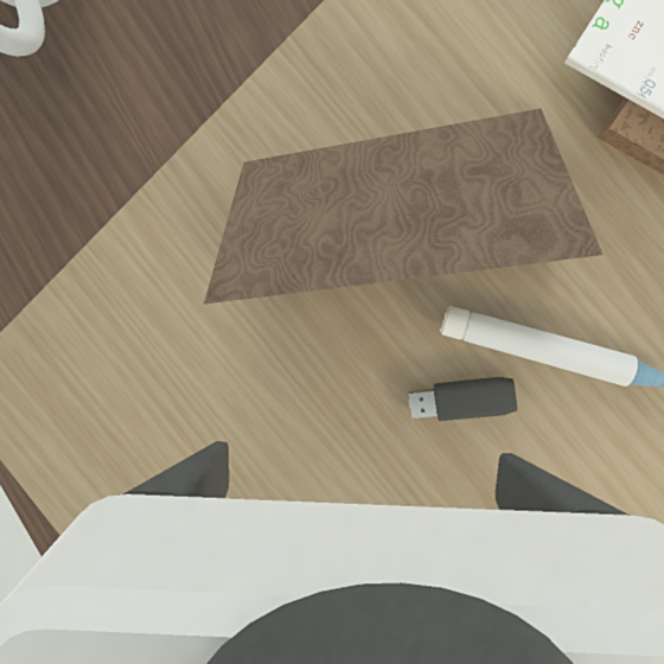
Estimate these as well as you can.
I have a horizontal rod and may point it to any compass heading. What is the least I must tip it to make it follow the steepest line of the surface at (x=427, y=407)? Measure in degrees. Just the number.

0

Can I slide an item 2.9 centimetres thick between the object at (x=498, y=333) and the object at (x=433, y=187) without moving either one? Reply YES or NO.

NO

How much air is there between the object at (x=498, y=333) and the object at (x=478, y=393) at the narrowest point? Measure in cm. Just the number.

1.1

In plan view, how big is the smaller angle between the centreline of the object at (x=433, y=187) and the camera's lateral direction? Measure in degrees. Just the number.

7

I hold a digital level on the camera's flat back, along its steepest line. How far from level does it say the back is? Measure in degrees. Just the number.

13

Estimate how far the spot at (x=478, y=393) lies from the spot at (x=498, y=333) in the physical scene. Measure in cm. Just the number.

2.9

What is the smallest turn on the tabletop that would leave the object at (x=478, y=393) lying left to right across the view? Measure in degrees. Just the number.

9

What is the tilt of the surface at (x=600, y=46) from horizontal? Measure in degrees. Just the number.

18

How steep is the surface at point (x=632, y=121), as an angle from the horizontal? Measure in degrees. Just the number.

0

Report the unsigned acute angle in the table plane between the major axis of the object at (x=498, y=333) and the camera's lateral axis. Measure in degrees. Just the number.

15

